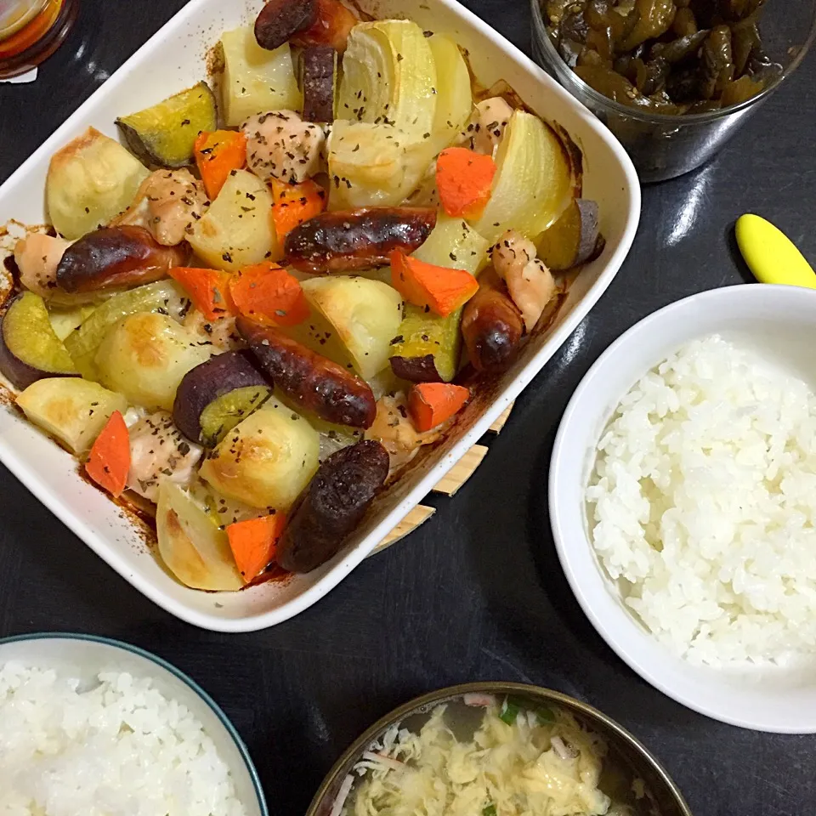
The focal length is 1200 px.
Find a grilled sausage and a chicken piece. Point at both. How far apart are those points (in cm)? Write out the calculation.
Grilled sausage: pixel (357, 237), depth ≈ 47.2 cm
Chicken piece: pixel (524, 275), depth ≈ 48.1 cm
Gap in the image plane ≈ 6.8 cm
Depth gap = 48.1 − 47.2 = 0.9 cm
Total distance = √(gap in the image plane² + depth gap²) = √(6.8² + 0.9²) = 6.9 cm
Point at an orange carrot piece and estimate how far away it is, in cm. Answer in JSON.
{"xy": [431, 284], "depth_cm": 47.8}
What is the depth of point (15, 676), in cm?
51.3
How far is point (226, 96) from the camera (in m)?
0.524
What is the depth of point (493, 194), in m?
0.487
